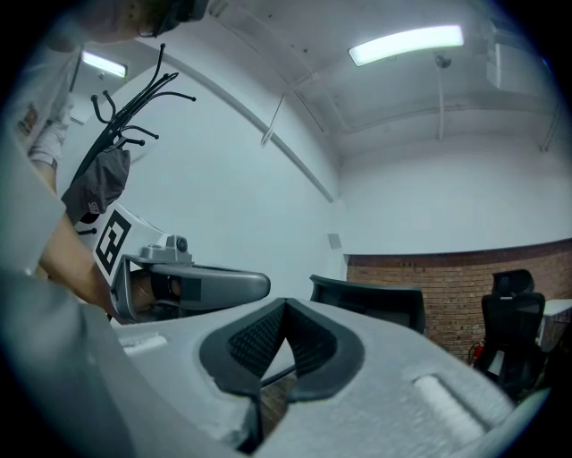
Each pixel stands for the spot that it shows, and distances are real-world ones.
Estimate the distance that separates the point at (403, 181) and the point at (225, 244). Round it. Around 2.4 metres
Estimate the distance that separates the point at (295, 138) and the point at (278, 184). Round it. Around 0.7 metres
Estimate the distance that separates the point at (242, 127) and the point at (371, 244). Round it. Around 2.0 metres
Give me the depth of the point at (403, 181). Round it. Around 1.6 metres
